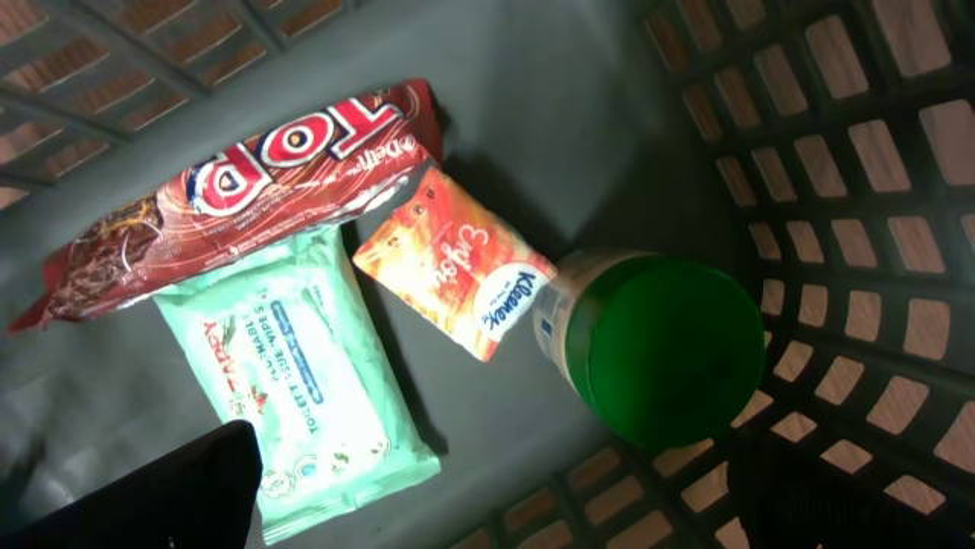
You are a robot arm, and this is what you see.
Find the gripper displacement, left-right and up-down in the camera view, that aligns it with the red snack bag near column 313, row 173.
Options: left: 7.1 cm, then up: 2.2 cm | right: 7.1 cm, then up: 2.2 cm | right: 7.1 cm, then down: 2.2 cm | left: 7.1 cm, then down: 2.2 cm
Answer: left: 7.1 cm, then up: 2.2 cm
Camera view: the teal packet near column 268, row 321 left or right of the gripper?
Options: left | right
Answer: left
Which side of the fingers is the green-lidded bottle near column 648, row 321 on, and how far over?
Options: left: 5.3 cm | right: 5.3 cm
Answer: right: 5.3 cm
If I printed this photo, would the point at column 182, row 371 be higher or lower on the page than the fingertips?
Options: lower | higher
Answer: higher
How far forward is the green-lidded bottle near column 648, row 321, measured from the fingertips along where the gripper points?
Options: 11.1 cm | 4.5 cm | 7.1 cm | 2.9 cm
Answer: 7.1 cm
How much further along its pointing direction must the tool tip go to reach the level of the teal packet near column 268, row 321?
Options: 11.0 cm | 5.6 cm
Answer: 11.0 cm
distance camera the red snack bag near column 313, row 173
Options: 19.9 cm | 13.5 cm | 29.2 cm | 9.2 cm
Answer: 19.9 cm
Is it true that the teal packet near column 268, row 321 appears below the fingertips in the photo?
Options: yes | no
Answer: no
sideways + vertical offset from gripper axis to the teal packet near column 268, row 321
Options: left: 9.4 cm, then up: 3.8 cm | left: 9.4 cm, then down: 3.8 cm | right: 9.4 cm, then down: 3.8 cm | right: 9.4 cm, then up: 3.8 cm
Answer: left: 9.4 cm, then down: 3.8 cm
